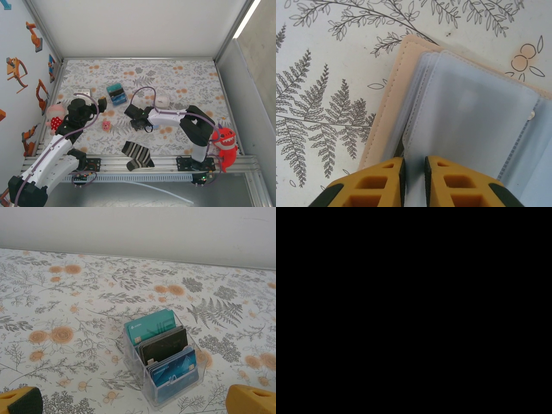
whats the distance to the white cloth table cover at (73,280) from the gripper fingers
approx 0.406 m
